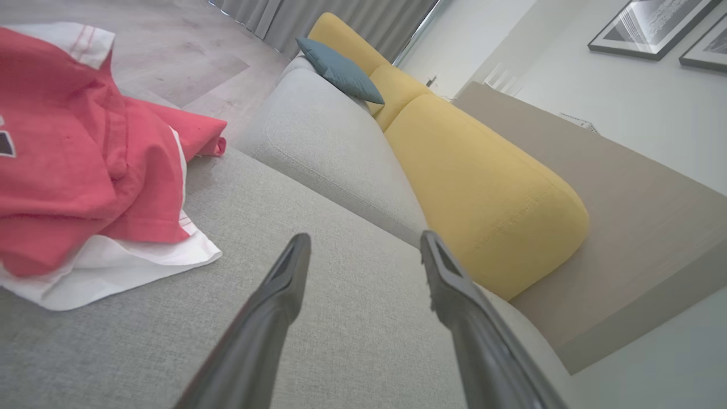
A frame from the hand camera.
The camera sees the spot at pixel x=372, y=60 at a depth of 256.8 centimeters.
From the viewpoint of this photo, the spot at pixel x=533, y=134 is 116.2 centimeters away.
In camera coordinates, the spot at pixel x=474, y=266 has a depth of 76.9 centimeters.
The z-distance from the camera to the spot at pixel x=492, y=225 is 73.2 centimeters.
Seen from the camera, the spot at pixel x=569, y=340 lies at a depth of 73.3 centimeters.
The spot at pixel x=284, y=54 sits 321.6 centimeters from the camera.
The spot at pixel x=492, y=225 and the spot at pixel x=474, y=266 are 12.5 centimeters apart.
